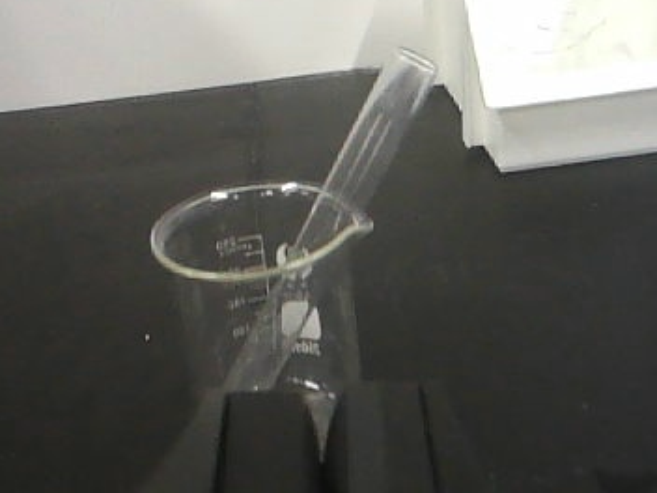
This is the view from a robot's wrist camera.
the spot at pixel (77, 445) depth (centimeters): 39.6
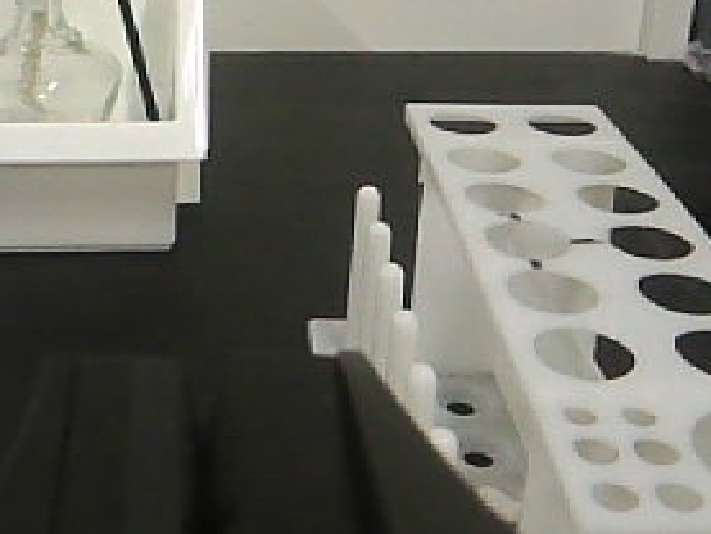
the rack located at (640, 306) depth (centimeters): 33.3
